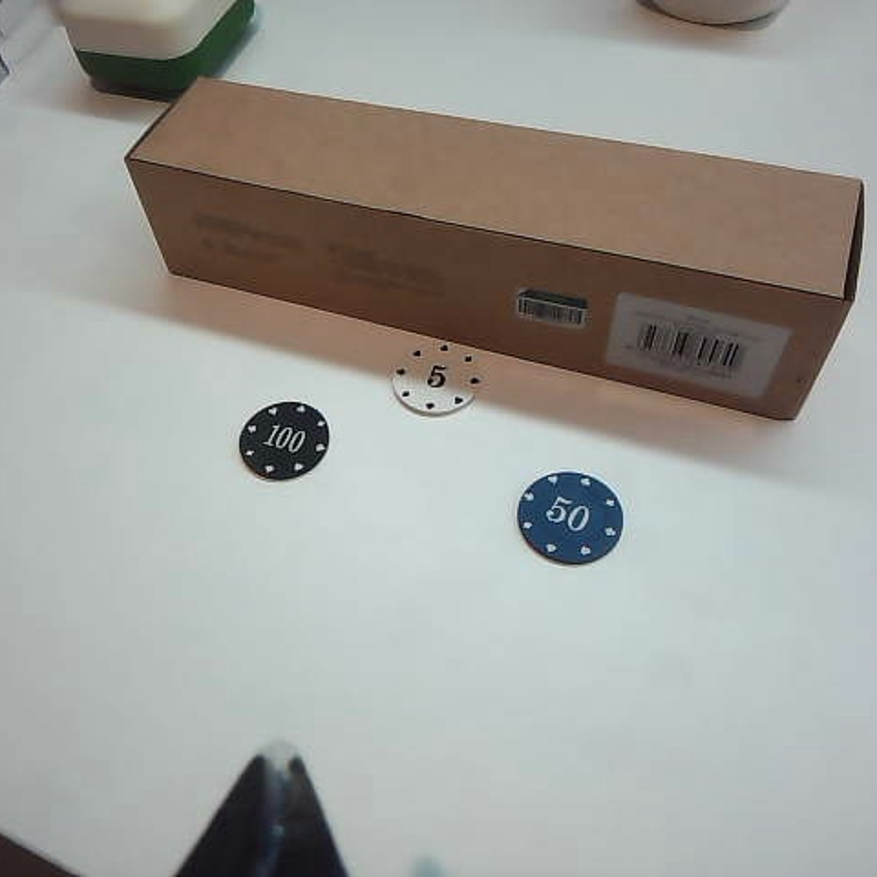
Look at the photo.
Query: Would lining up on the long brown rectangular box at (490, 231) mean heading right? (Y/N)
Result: Y
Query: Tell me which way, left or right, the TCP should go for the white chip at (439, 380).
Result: Right
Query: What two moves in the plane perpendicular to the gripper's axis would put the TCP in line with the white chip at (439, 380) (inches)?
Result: 1.6 in to the right and 3.3 in down
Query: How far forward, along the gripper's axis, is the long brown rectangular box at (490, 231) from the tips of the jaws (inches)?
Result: 9.7 in
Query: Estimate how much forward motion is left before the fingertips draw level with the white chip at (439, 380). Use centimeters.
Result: 25.5 cm
